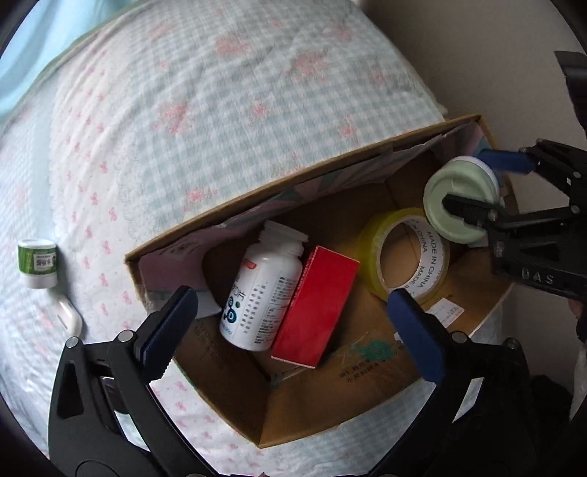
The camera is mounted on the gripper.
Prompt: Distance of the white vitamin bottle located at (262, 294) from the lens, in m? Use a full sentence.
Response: Seen from the camera, the white vitamin bottle located at (262, 294) lies at a depth of 0.162 metres.

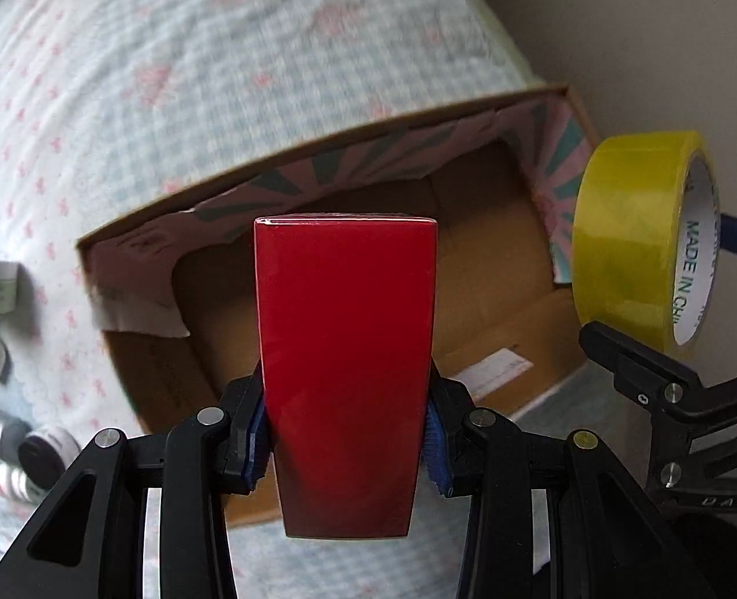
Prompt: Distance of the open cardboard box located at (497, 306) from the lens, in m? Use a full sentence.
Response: Seen from the camera, the open cardboard box located at (497, 306) lies at a depth of 0.279 metres.

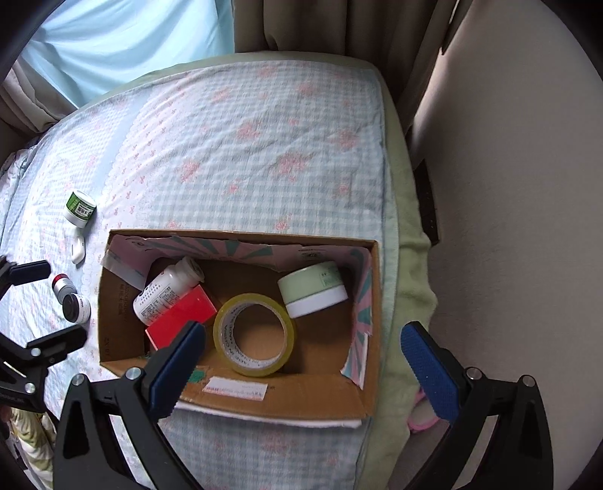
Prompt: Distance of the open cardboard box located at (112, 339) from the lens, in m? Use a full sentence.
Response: Seen from the camera, the open cardboard box located at (112, 339) lies at a depth of 0.209 metres.

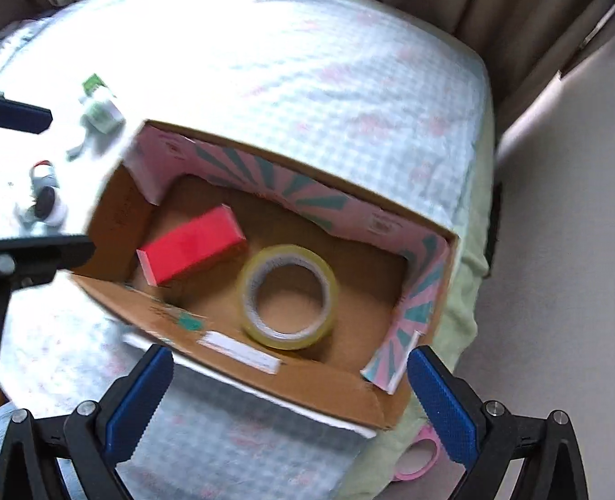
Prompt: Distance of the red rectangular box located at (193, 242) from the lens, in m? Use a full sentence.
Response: Seen from the camera, the red rectangular box located at (193, 242) lies at a depth of 0.259 metres.

